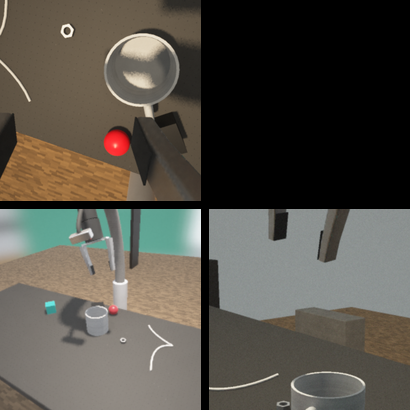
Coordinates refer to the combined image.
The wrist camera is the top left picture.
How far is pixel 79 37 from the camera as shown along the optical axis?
1.169ft

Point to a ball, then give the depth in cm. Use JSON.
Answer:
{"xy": [116, 142], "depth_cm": 34.7}

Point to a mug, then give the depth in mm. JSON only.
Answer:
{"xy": [141, 71], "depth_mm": 346}

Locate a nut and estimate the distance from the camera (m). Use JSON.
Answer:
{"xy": [64, 29], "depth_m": 0.352}

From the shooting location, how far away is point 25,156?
1571 millimetres

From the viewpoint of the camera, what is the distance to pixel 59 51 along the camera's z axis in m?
0.37

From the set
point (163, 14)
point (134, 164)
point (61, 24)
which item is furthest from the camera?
point (134, 164)

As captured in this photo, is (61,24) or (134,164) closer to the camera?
(61,24)

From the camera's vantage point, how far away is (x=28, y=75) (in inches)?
15.48

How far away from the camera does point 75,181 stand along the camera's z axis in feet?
5.03

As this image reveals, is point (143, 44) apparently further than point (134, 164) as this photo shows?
No

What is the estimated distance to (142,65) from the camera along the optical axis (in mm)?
344

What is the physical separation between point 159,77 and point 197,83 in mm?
55

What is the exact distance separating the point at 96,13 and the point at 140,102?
158mm

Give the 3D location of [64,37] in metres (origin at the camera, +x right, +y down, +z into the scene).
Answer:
(-0.057, -0.102, 0.351)

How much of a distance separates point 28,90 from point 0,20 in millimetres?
133

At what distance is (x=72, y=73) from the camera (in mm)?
375

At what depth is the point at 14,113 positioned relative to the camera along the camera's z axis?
16.55 inches

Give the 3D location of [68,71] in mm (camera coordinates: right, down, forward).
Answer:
(-54, -49, 375)

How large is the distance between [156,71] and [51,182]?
1.46 metres
